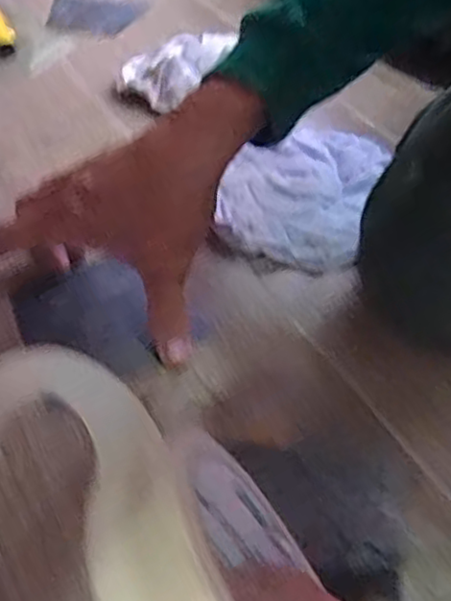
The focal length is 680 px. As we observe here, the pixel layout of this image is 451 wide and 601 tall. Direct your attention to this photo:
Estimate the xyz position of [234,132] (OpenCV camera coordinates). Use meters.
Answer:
(0.005, -0.087, 0.354)

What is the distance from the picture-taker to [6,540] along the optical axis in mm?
305

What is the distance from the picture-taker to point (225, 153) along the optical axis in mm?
354

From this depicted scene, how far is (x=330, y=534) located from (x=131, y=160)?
20.6 centimetres

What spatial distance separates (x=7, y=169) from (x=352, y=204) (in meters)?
0.267

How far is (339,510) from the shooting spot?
0.998ft

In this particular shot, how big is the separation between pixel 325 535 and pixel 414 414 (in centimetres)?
10.4

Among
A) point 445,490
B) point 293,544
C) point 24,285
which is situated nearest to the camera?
point 293,544

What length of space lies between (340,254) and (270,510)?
27.2 centimetres

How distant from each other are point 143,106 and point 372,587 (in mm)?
442

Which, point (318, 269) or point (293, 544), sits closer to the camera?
point (293, 544)

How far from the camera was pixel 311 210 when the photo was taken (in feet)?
1.597

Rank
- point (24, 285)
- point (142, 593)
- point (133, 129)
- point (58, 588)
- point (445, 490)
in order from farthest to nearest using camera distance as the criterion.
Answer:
point (133, 129), point (24, 285), point (445, 490), point (58, 588), point (142, 593)

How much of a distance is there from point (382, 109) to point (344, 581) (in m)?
0.454

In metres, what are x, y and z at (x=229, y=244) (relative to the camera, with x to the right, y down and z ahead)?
(0.003, -0.038, 0.458)

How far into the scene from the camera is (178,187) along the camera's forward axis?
0.349m

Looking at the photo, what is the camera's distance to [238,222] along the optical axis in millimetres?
476

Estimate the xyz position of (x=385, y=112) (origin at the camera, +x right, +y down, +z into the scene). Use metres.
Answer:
(0.145, -0.170, 0.625)

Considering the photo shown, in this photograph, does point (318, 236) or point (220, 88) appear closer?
point (220, 88)

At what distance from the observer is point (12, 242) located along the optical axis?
1.205ft

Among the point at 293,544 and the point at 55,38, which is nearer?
the point at 293,544

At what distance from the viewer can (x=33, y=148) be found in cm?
55.1

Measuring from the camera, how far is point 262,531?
21.4 centimetres
